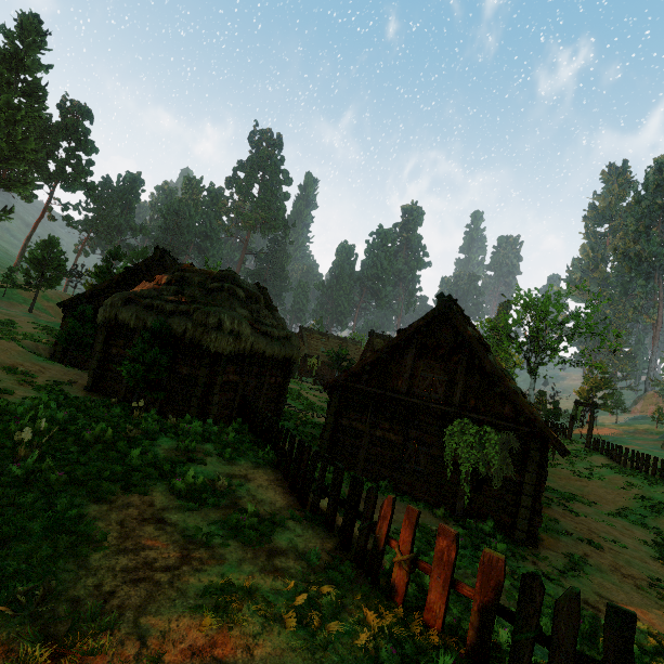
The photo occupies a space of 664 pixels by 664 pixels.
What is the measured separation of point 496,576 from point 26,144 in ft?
208

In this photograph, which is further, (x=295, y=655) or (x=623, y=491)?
(x=623, y=491)

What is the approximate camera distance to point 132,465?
712cm

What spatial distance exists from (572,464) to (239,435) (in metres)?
25.0

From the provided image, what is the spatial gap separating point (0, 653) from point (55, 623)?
0.45 meters

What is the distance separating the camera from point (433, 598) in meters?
4.69

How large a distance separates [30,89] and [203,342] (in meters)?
58.5

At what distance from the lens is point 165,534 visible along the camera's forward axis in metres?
5.30

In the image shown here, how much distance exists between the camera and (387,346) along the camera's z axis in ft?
48.1

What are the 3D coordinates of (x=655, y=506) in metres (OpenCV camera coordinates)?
(16.44, 8.87, 17.84)

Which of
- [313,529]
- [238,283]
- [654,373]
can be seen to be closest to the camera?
[313,529]

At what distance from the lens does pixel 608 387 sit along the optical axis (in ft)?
195

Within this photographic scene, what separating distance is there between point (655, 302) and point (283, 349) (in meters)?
99.4

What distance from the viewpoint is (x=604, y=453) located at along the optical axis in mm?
27060

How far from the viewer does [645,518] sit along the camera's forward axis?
17.2 meters

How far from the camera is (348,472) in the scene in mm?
14533

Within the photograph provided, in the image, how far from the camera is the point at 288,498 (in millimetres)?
7786

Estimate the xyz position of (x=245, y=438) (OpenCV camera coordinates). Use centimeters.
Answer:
(-287, 350, 1138)

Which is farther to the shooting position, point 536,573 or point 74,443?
point 74,443

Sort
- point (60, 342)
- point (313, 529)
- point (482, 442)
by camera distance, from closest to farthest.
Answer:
point (313, 529)
point (482, 442)
point (60, 342)

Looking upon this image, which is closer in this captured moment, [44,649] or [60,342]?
[44,649]

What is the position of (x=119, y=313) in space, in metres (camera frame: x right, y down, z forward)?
(-8.66, -0.75, 14.00)

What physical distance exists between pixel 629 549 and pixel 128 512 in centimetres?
1693
